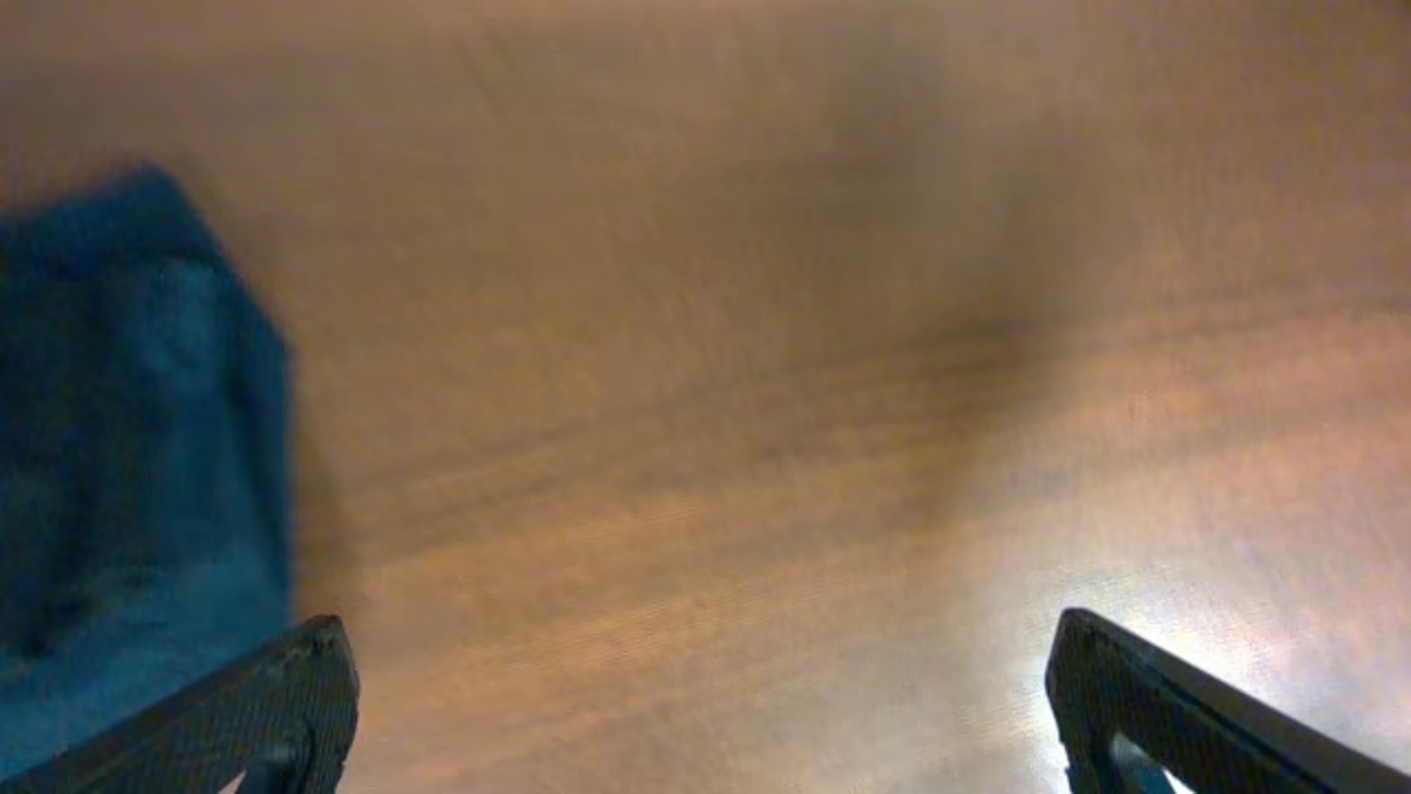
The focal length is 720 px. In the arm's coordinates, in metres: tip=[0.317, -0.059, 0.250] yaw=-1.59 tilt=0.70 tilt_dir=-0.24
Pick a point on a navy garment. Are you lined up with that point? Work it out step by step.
Navy garment: pixel (144, 376)
Spot straight below the gripper: (606, 583)
Error right in the image ≈ -0.195 m
Error up in the image ≈ 0.083 m
Image right, in the arm's axes = (cos(yaw), sin(yaw)) = (cos(-1.59), sin(-1.59)) = (-0.019, -1.000)
Image up, in the arm's axes = (-sin(yaw), cos(yaw)) = (1.000, -0.019)
Move = error right × image right + error up × image up = -0.195 × (-0.019, -1.000) + 0.083 × (1.000, -0.019) = (0.087, 0.193) m
Target = tip + move = (0.317, -0.059) + (0.087, 0.193) = (0.404, 0.134) m
Distance to move = √(0.087² + 0.193²) = 0.212 m
Lined up (within 0.02 m)? 0.212 ≥ 0.02, so no
